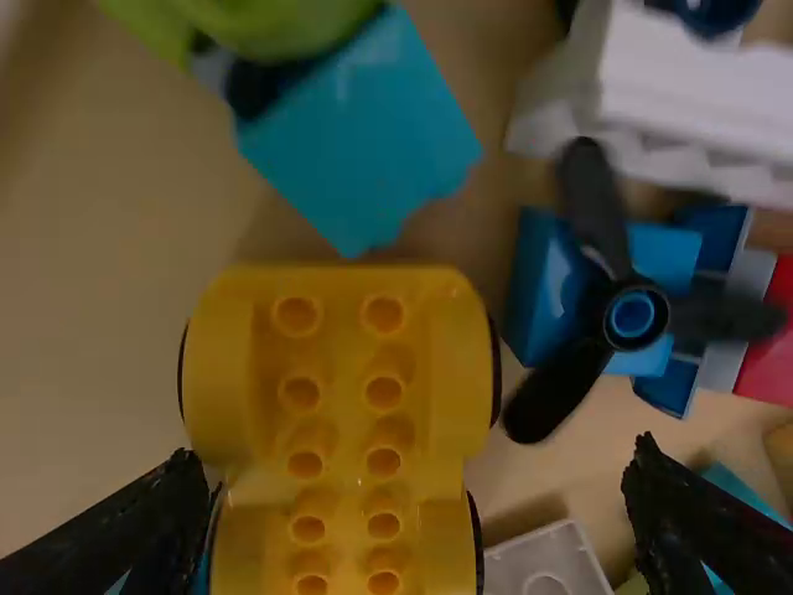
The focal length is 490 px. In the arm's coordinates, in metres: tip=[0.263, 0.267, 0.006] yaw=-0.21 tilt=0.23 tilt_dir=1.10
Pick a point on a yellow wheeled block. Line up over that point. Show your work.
Yellow wheeled block: at (373, 423)
Spot straight below the gripper: (409, 477)
Gap right in the picture ~ -0.007 m
Gap up in the picture ~ 0.013 m
Picture right, in the arm's axes = (cos(yaw), sin(yaw)) = (cos(-0.21), sin(-0.21)) = (0.978, -0.208)
Picture up, in the arm's axes = (-sin(yaw), cos(yaw)) = (0.208, 0.978)
Move = gap right * picture right + gap up * picture up = -0.007 * (0.978, -0.208) + 0.013 * (0.208, 0.978) = (-0.004, 0.014) m
Target = tip + move = (0.263, 0.267) + (-0.004, 0.014) = (0.259, 0.281) m
Distance to move = sqrt((-0.004)**2 + 0.014**2) = 0.015 m
Lined up before the move (within 0.02 m)? 0.015 < 0.02, so yes
